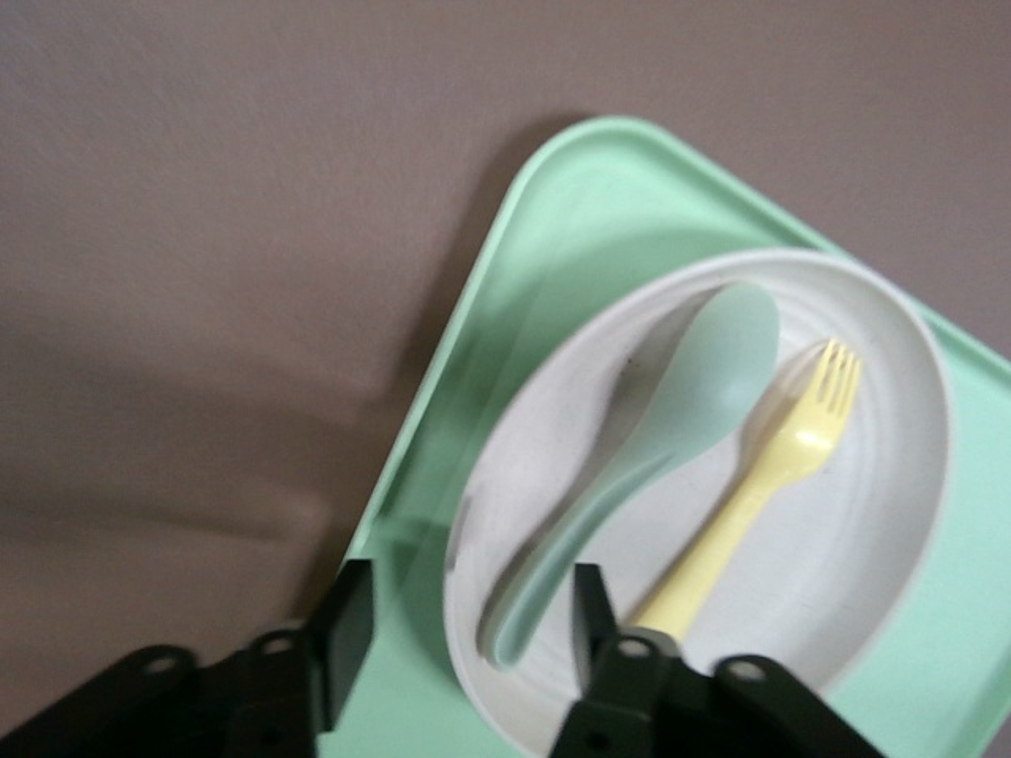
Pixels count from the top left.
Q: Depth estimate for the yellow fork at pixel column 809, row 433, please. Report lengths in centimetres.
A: About 21.3 cm.
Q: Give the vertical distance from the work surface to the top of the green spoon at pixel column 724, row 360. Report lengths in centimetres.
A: About 3.5 cm.
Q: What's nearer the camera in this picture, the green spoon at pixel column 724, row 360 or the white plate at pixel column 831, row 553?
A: The green spoon.
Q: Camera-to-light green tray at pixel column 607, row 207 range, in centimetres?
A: About 18.3 cm.
